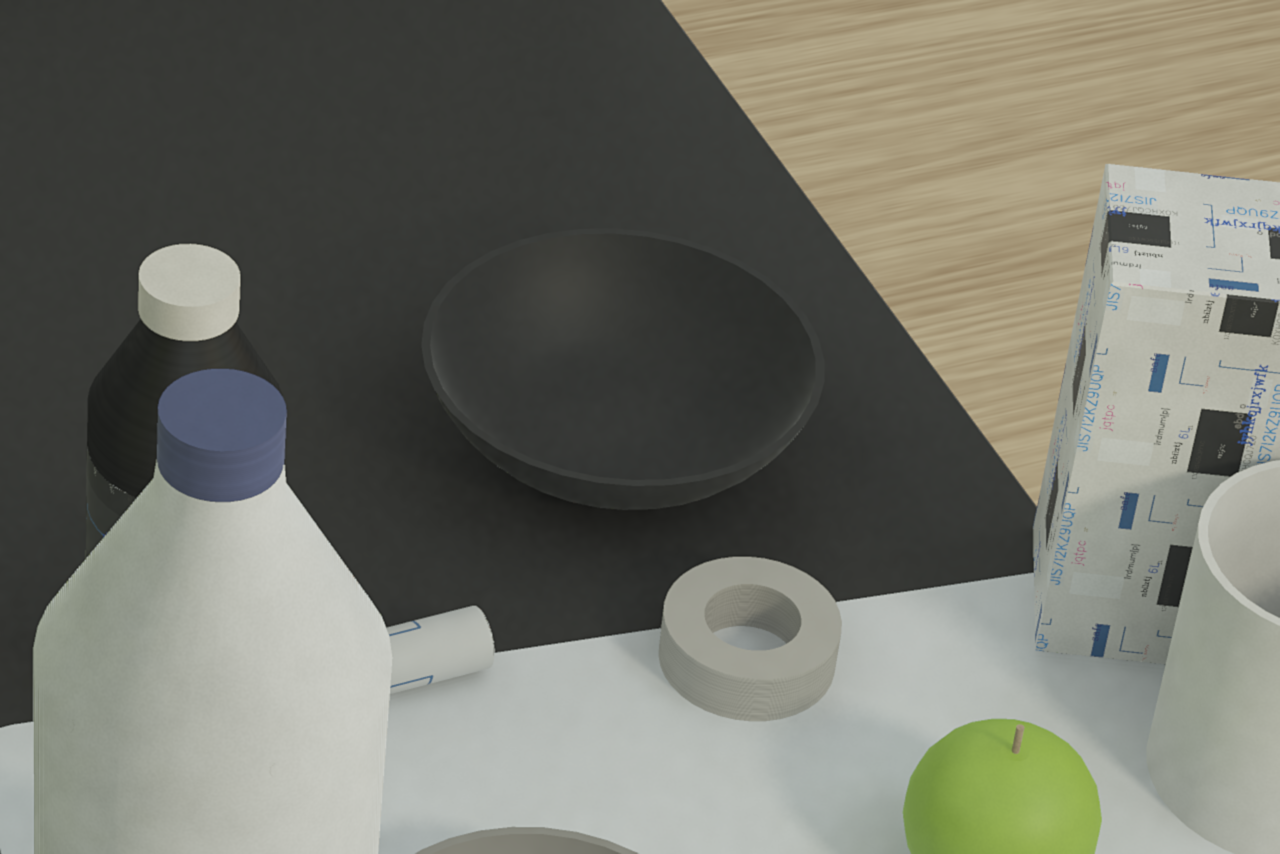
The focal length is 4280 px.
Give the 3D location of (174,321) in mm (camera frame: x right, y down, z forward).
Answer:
(-138, -31, 1271)

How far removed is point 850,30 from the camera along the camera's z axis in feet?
9.254

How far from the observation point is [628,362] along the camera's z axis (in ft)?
4.976

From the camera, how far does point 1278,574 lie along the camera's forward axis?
139.2 cm

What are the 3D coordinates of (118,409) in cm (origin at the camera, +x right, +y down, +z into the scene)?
(-15.7, -0.5, 129.1)

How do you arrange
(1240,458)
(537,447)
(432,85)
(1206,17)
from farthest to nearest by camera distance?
1. (1206,17)
2. (432,85)
3. (537,447)
4. (1240,458)

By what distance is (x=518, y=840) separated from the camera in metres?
1.301

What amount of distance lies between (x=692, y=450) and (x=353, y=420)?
0.118 metres

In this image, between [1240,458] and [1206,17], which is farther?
[1206,17]

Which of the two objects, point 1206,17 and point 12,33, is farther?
point 1206,17

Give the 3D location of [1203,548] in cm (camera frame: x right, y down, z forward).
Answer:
(17.4, 3.8, 132.6)

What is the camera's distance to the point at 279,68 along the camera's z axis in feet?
5.382

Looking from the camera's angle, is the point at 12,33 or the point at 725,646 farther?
the point at 12,33

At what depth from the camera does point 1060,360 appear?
257.5 cm

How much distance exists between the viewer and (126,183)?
1577 millimetres

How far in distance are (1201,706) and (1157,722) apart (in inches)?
1.46

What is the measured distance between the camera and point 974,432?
4.959 feet

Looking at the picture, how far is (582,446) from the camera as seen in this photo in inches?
58.28

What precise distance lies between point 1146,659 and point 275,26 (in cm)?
45.4

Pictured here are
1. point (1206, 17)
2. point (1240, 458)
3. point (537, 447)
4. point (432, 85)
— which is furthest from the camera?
point (1206, 17)

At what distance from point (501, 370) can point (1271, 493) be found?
28.6 cm

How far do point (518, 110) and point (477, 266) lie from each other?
6.04 inches

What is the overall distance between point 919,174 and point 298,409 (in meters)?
1.262
